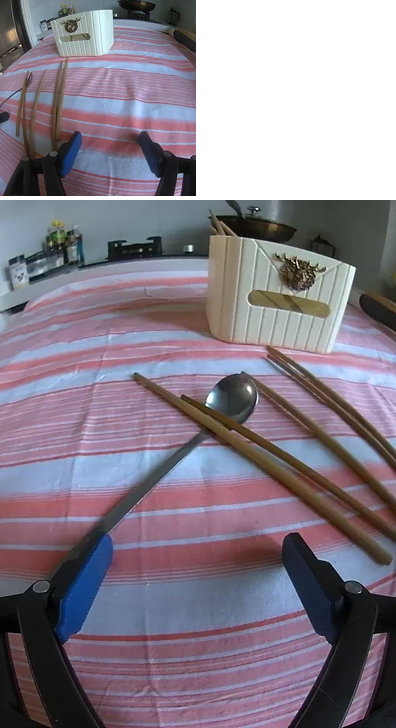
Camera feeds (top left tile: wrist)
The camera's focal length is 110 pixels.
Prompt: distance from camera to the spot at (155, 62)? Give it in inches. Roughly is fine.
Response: Approximately 9in.

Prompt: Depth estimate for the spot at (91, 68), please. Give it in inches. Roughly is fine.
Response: Approximately 9in.

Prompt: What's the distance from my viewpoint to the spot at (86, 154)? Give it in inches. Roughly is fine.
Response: Approximately 4in.

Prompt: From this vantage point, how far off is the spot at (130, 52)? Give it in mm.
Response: Approximately 259mm.

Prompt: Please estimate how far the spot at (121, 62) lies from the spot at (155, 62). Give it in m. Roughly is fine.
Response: Approximately 0.08m.

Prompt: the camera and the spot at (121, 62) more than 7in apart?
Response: Yes.

